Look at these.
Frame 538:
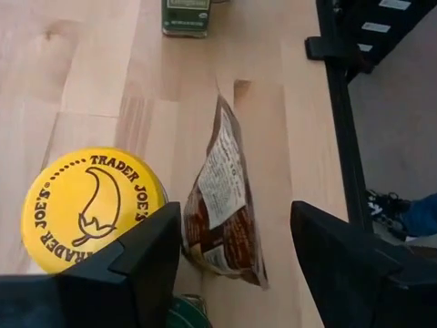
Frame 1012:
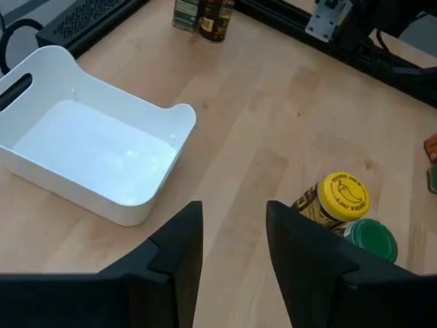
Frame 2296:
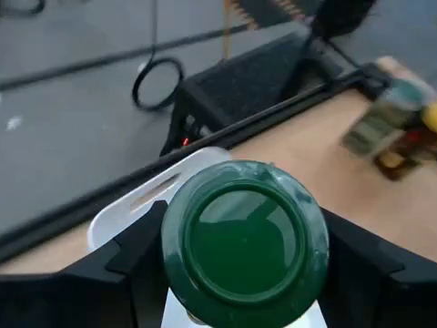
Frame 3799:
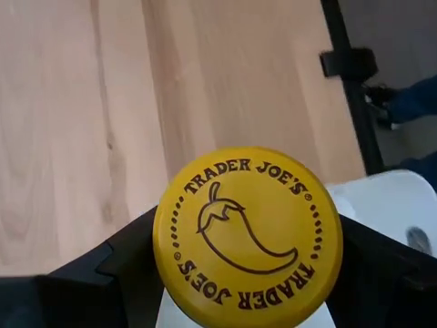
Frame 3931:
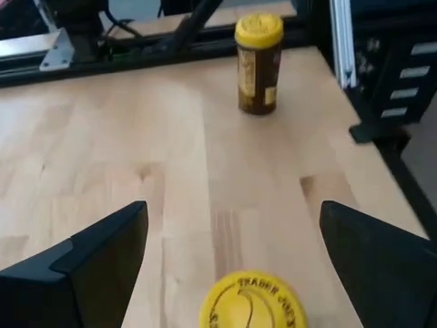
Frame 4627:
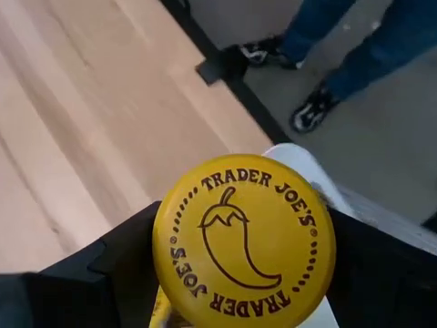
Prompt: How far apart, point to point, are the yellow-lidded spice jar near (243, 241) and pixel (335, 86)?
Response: 115.9 centimetres.

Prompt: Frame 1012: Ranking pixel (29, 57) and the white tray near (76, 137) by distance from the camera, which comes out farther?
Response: The white tray near (76, 137).

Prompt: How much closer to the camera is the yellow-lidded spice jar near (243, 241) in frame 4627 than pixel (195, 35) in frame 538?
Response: 20.1 centimetres.

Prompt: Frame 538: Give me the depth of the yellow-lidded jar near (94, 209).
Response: 9.6 centimetres.

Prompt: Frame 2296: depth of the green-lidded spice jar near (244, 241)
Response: 7.3 centimetres.

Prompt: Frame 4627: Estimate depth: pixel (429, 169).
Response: 122.5 centimetres.

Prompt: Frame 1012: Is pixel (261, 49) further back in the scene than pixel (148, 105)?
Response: Yes.

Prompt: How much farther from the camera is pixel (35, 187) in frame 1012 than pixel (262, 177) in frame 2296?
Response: 24.1 centimetres.

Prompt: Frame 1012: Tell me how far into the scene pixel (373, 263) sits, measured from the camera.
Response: 6.3 centimetres.

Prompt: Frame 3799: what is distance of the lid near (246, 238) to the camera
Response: 7.4 centimetres.

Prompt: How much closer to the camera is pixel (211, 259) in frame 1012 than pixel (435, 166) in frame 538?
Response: 98.1 centimetres.

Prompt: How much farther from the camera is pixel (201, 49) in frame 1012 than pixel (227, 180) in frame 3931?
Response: 18.9 centimetres.

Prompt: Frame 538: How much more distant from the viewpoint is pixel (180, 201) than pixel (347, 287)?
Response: 14.2 centimetres.

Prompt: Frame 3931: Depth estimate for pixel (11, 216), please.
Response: 30.6 centimetres.

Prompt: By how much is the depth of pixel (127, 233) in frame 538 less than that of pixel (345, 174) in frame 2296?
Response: 33.1 centimetres.

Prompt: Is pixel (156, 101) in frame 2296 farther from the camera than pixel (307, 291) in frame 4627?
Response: Yes.

